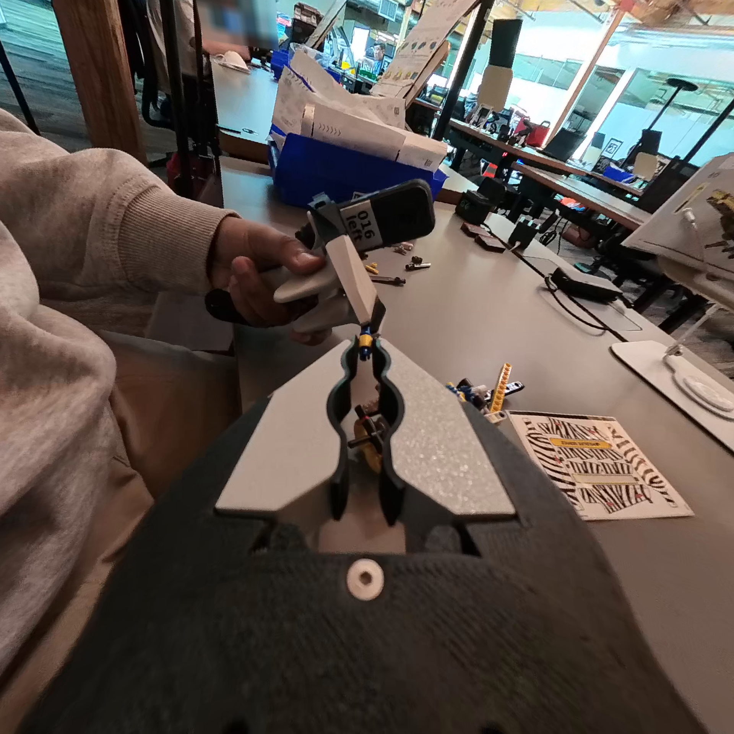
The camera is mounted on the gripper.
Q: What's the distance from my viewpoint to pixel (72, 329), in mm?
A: Approximately 186 millimetres
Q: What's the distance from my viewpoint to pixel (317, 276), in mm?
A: Approximately 189 millimetres
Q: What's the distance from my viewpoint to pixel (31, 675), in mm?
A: Approximately 125 millimetres
